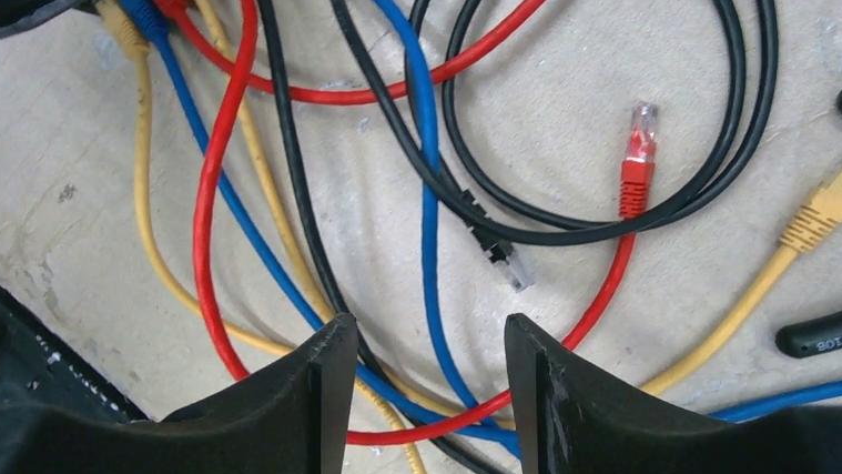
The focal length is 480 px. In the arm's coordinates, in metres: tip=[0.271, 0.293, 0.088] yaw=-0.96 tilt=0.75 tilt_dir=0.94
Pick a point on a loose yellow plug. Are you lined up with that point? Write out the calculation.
Loose yellow plug: at (833, 199)
Where the gripper would land if it went straight down: (479, 311)
Error right in the picture ≈ 0.128 m
Error up in the picture ≈ 0.049 m
Picture right, in the arm's axes = (cos(yaw), sin(yaw)) = (cos(-0.96), sin(-0.96)) = (0.574, -0.819)
Picture up, in the arm's axes = (-sin(yaw), cos(yaw)) = (0.819, 0.574)
Move = error right × picture right + error up × picture up = 0.128 × (0.574, -0.819) + 0.049 × (0.819, 0.574) = (0.114, -0.077) m
New position = tip + move = (0.271, 0.293) + (0.114, -0.077) = (0.385, 0.216) m
Length of the move = √(0.114² + (-0.077)²) = 0.138 m
Lined up (within 0.02 m)? 0.138 ≥ 0.02, so no
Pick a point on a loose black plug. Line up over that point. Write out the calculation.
Loose black plug: at (503, 254)
Where the gripper would land if it went straight down: (479, 311)
Error right in the picture ≈ 0.013 m
Error up in the picture ≈ 0.027 m
Picture right, in the arm's axes = (cos(yaw), sin(yaw)) = (cos(-0.96), sin(-0.96)) = (0.574, -0.819)
Picture up, in the arm's axes = (-sin(yaw), cos(yaw)) = (0.819, 0.574)
Move = error right × picture right + error up × picture up = 0.013 × (0.574, -0.819) + 0.027 × (0.819, 0.574) = (0.030, 0.005) m
New position = tip + move = (0.271, 0.293) + (0.030, 0.005) = (0.301, 0.298) m
Length of the move = √(0.030² + 0.005²) = 0.030 m
Lined up before moving (within 0.02 m)? 0.030 ≥ 0.02, so no
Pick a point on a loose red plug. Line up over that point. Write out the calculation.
Loose red plug: at (637, 154)
Where the gripper would land if it went straight down: (479, 311)
Error right in the picture ≈ 0.063 m
Error up in the picture ≈ 0.066 m
Picture right, in the arm's axes = (cos(yaw), sin(yaw)) = (cos(-0.96), sin(-0.96)) = (0.574, -0.819)
Picture up, in the arm's axes = (-sin(yaw), cos(yaw)) = (0.819, 0.574)
Move = error right × picture right + error up × picture up = 0.063 × (0.574, -0.819) + 0.066 × (0.819, 0.574) = (0.090, -0.014) m
New position = tip + move = (0.271, 0.293) + (0.090, -0.014) = (0.361, 0.279) m
Length of the move = √(0.090² + (-0.014)²) = 0.091 m
Lined up before moving (within 0.02 m)? 0.091 ≥ 0.02, so no
